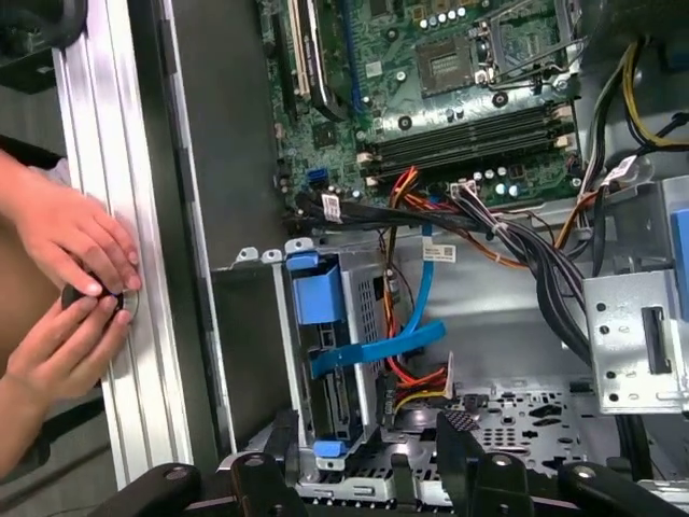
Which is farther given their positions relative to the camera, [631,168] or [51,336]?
[51,336]

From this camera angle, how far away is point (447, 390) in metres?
0.229

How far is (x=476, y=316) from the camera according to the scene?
0.358 m

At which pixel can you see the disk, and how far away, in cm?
[319,296], 23.6 cm

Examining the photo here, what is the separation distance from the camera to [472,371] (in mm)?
361

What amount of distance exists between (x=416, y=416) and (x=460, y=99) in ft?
0.801

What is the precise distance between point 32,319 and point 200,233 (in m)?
0.552

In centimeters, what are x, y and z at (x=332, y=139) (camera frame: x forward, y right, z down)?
(37.4, -0.9, -10.8)

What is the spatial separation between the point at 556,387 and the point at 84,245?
46.2cm

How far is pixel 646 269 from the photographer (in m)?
0.205

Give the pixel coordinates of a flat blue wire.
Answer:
(378, 346)

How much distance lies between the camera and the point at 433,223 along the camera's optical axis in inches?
11.66

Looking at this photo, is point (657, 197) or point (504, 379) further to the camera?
point (504, 379)

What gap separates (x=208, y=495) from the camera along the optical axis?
0.103m

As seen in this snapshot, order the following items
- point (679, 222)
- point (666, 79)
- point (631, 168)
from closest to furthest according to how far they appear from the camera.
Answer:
1. point (679, 222)
2. point (631, 168)
3. point (666, 79)

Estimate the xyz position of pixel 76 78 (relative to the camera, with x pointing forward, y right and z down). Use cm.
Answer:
(50.4, -31.6, -22.1)

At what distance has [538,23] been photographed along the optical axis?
1.028 ft

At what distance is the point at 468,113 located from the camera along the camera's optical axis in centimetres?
33.6

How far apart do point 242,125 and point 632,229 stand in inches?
10.67
